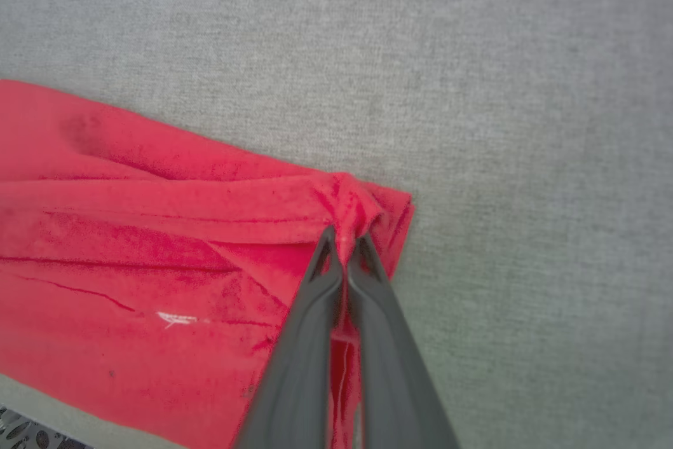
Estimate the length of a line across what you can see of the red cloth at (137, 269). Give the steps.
True size ≈ 14.7 cm
Opposite edges: (96, 415), (177, 130)
Size in pixels = sqrt((177 - 96)^2 + (415 - 130)^2) = 296 px
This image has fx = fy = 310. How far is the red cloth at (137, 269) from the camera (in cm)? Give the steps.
Distance from the camera = focal length * true size / size in pixels = 310 * 14.7 / 296 = 15.4 cm
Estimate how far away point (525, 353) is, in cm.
11.7
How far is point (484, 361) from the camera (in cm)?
12.0
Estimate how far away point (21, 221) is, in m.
0.158
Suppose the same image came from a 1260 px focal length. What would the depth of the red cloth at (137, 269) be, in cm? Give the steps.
Distance from the camera = focal length * true size / size in pixels = 1260 * 14.7 / 296 = 62.6 cm
